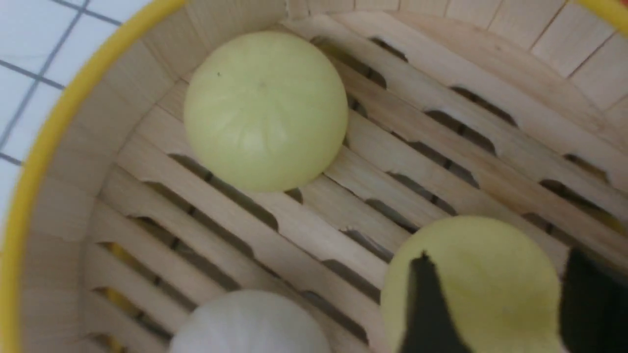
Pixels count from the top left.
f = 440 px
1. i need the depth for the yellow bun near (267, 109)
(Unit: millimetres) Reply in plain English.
I'd estimate 150mm.
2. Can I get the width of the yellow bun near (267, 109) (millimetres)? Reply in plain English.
My estimate is 58mm.
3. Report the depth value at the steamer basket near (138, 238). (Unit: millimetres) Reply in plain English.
176mm, roughly.
